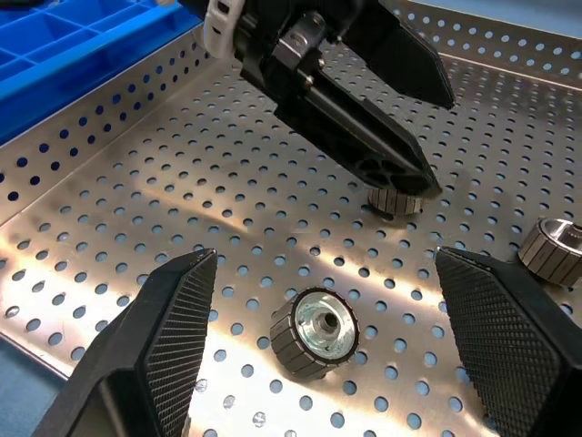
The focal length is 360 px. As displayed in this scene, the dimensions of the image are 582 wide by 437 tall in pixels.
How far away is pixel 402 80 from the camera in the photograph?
207 millimetres

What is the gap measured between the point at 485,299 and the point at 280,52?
4.60 inches

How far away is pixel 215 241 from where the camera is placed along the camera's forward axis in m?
0.219

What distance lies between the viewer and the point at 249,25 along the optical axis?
152 millimetres

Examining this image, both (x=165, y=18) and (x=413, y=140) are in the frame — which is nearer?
(x=413, y=140)

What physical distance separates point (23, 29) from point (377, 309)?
36.2 cm

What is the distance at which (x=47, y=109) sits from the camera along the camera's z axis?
232mm

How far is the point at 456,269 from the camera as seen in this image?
0.094 m

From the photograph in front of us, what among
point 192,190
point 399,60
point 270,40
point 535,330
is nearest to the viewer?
point 535,330

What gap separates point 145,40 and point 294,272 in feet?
0.720

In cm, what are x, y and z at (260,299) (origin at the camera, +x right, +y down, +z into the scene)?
(-1.4, 4.5, 19.7)

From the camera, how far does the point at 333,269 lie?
21.1 cm

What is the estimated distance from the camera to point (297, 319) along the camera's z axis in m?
0.161

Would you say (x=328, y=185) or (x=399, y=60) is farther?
(x=328, y=185)

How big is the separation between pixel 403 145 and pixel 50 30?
1.106ft

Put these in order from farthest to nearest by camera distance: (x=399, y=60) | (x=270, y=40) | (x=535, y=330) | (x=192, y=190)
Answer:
(x=192, y=190)
(x=399, y=60)
(x=270, y=40)
(x=535, y=330)

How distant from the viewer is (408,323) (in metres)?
0.194

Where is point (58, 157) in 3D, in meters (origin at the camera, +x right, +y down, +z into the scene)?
(-0.151, -0.040, 0.236)

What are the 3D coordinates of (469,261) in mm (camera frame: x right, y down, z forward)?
(45, 11, 88)

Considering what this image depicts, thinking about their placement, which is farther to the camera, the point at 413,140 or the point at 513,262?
the point at 513,262

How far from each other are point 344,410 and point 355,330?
36 mm

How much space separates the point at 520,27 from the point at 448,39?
0.064 metres

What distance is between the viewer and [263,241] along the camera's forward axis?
0.221 metres
